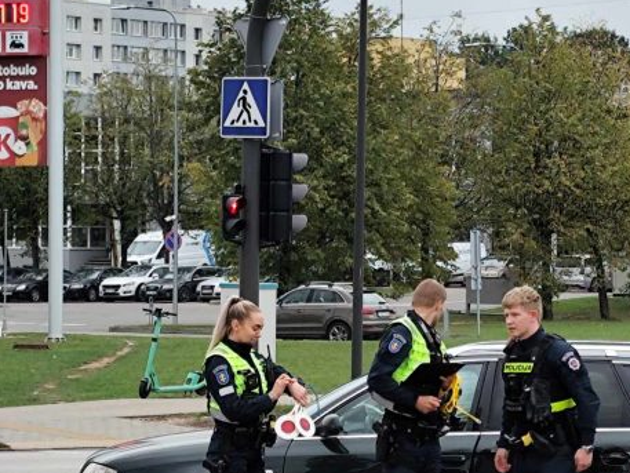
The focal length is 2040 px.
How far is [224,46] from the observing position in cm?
5463

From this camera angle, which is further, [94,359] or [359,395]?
[94,359]

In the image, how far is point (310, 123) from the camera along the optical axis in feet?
178

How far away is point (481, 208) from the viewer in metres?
68.5

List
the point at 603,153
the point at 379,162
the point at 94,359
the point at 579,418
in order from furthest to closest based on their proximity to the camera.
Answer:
1. the point at 603,153
2. the point at 379,162
3. the point at 94,359
4. the point at 579,418

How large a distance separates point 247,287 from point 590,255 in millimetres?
50472

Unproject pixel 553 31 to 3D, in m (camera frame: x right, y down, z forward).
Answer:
(8.03, -6.92, 68.69)

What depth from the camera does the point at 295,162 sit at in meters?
18.8

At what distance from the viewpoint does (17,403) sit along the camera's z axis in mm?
29316

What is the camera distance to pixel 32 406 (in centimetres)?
2913

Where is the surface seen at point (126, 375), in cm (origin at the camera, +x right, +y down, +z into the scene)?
(-311, 229, 3374)

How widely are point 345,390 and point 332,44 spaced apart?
43613mm

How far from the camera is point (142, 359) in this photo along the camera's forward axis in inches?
1484

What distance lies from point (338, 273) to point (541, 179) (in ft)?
44.9

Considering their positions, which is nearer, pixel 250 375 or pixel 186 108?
pixel 250 375

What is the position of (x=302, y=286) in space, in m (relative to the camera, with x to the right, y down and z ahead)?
(-0.32, 1.27, 52.45)

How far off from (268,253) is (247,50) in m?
34.3

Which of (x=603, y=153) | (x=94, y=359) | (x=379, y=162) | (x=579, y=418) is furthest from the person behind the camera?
(x=603, y=153)

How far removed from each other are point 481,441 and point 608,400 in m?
0.78

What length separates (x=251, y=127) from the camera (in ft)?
60.8

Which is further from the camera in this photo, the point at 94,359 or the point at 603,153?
the point at 603,153

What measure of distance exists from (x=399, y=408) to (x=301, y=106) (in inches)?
1721

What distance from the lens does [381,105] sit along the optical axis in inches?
2247
